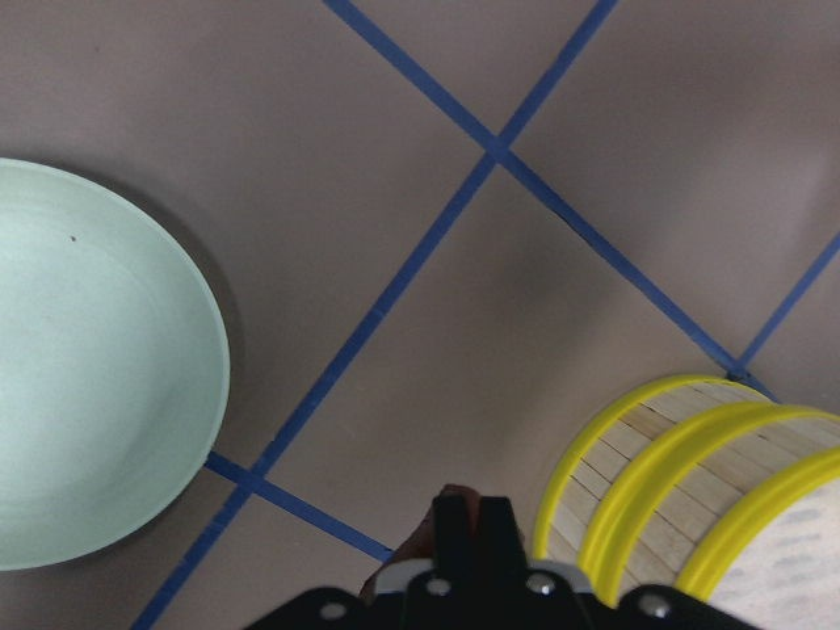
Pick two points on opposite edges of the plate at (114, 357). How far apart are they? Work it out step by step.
Real size ≈ 17.7 cm
Edges: (114, 194), (114, 541)
Apparent size = 541 - 194 = 347 px
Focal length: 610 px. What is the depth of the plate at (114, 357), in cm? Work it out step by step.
Distance = focal length × real size / apparent size = 610 × 17.7 / 347 = 31.1 cm
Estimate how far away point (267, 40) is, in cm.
31.0
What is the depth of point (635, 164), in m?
0.385
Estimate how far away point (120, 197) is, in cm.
28.1
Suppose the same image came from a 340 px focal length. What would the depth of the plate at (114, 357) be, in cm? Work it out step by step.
Distance = focal length × real size / apparent size = 340 × 17.7 / 347 = 17.3 cm
